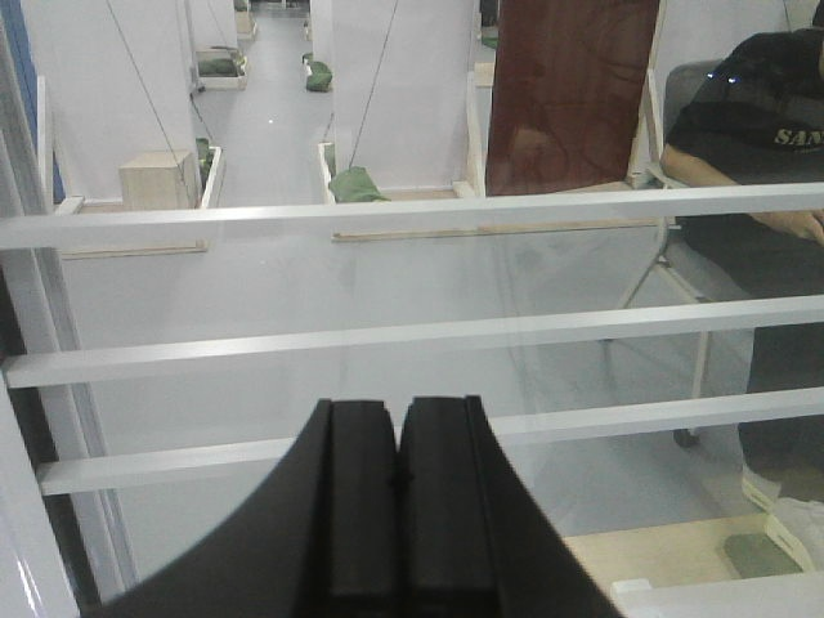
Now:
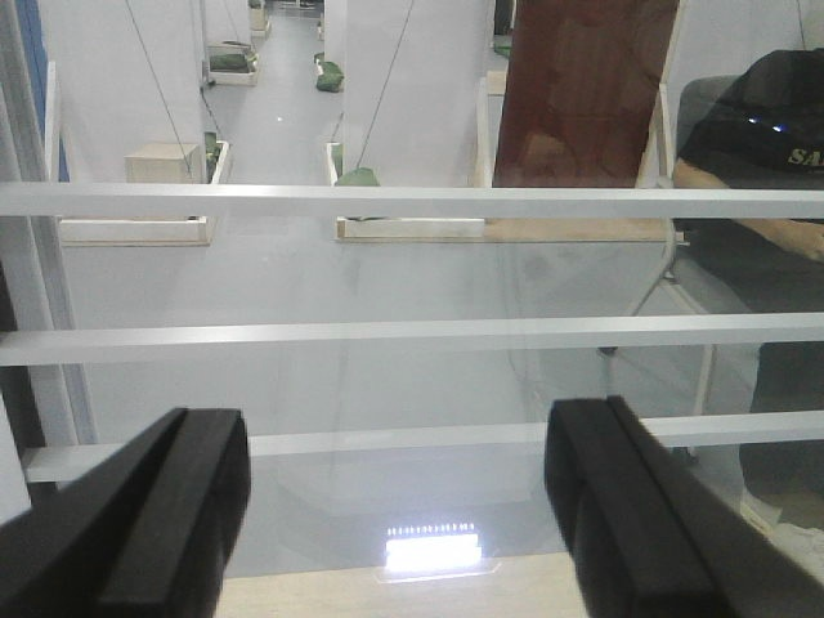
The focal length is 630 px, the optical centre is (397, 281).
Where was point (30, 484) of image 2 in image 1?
[45, 497]
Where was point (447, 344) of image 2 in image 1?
[445, 341]
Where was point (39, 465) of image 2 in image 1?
[53, 479]
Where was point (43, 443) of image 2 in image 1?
[55, 458]
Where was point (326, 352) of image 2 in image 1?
[327, 356]
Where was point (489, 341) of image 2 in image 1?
[486, 337]
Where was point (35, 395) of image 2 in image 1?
[46, 415]
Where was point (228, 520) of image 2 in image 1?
on the gripper
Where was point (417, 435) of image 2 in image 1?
hidden
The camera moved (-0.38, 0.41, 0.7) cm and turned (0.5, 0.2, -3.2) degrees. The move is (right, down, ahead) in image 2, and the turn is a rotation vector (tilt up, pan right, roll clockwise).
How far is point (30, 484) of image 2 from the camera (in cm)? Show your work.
Same point in image 1: (45, 497)
Lens distortion: small
Corrected for the turn = (45, 497) rotated by (-0.5, -0.2, 3.2) degrees = (29, 483)
Disparity in x = 29 − 30 = -1 px, too small to triangulate
Depth ≈ 33.2 cm
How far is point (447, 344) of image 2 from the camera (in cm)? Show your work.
Same point in image 1: (445, 341)
Lens distortion: small
Corrected for the turn = (445, 341) rotated by (-0.5, -0.2, 3.2) degrees = (439, 349)
Disparity in x = 439 − 447 = -8 px, too small to triangulate
Depth ≈ 35.5 cm
